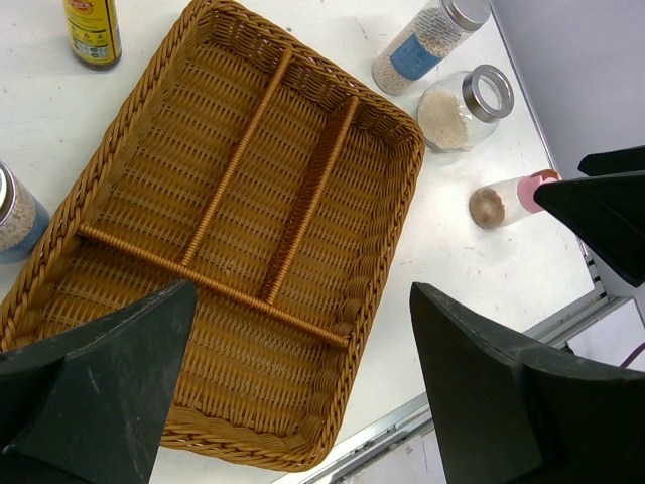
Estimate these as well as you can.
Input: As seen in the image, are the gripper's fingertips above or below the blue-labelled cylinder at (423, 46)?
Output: Below
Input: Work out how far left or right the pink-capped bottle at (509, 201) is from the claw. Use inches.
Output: Right: 10.0 inches
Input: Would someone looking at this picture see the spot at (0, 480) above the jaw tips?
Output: No
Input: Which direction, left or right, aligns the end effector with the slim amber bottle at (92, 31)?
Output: Left
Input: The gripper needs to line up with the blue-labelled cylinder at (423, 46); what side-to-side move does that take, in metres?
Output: Right: 0.127 metres
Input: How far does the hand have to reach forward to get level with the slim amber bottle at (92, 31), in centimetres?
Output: 27.7 centimetres
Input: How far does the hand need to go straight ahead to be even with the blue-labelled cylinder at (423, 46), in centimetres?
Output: 37.8 centimetres
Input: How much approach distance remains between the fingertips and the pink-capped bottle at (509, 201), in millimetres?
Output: 288 millimetres
